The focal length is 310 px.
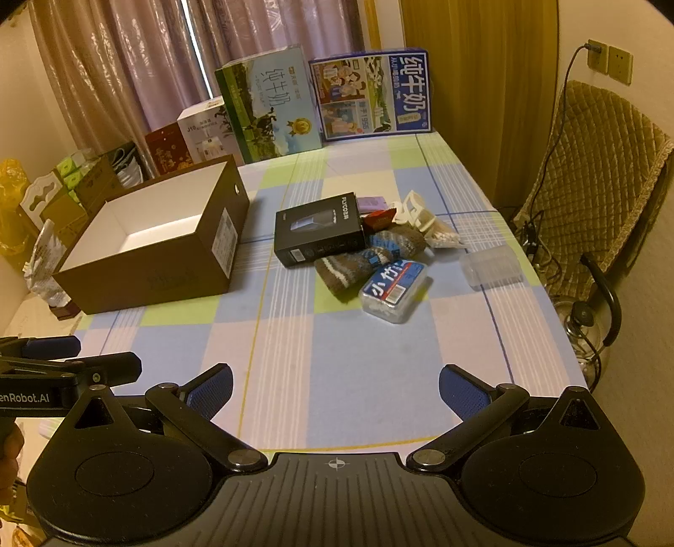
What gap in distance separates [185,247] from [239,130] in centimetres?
44.2

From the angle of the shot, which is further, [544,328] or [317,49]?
[317,49]

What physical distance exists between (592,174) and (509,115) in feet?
1.067

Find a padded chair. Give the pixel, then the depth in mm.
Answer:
[598,181], 556 mm

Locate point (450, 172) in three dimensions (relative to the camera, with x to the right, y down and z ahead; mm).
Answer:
(228, -237, 576)

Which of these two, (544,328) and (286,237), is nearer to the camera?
(544,328)

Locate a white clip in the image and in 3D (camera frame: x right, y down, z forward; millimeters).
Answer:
[415,211], at (110, -112, 429)

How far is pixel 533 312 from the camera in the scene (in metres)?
0.342

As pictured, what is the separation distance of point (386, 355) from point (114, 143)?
2.080 m

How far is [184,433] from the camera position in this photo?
2.51 inches

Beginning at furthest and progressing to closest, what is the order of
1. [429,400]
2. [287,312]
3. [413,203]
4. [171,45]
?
[171,45] > [413,203] > [287,312] > [429,400]

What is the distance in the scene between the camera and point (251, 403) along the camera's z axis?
1.072 ft

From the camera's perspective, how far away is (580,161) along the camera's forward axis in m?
0.611

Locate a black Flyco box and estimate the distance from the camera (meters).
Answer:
[320,232], 0.427 meters

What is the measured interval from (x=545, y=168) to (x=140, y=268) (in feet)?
3.511

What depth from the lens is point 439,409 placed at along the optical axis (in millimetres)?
290

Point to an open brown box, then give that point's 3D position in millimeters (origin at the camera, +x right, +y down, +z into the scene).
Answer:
(169, 269), at (-242, -29, 407)

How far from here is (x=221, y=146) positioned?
27.35 inches

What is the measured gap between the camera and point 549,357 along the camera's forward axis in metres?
0.297

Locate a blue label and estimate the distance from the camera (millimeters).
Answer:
[394, 290], 365 millimeters

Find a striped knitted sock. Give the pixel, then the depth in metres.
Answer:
(358, 261), 0.392 metres

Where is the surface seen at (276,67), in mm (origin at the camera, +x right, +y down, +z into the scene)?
(-135, -490, 555)

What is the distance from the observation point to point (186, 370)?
36.9 centimetres
